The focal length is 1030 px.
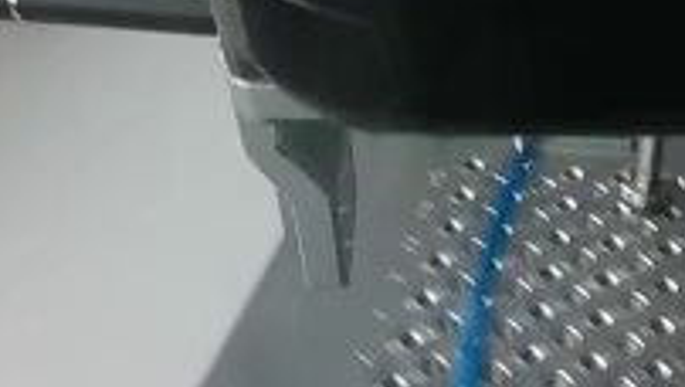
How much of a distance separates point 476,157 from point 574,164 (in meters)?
0.040

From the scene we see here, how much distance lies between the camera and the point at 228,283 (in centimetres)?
148.2

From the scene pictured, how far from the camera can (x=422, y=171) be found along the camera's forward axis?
415 mm

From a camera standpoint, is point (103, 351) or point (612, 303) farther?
point (103, 351)

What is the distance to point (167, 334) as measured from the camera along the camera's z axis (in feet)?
4.657

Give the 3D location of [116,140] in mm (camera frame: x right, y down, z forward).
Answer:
(-375, -88, 1781)

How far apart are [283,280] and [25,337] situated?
1158 millimetres

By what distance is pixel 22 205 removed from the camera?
167.3cm

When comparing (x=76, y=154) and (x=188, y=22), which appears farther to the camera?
(x=76, y=154)

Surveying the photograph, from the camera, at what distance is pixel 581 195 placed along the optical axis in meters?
0.390

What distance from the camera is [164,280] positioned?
150.2 centimetres

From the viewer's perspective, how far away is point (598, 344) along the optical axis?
0.327 metres

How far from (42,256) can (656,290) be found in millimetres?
1343

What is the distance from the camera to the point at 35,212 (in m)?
1.653

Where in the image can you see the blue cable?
[476, 361]

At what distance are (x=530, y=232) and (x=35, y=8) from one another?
1.305 ft

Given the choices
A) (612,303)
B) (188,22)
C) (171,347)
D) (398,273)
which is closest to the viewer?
(612,303)

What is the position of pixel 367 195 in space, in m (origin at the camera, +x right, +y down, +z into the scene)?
(0.010, 0.001, 0.407)
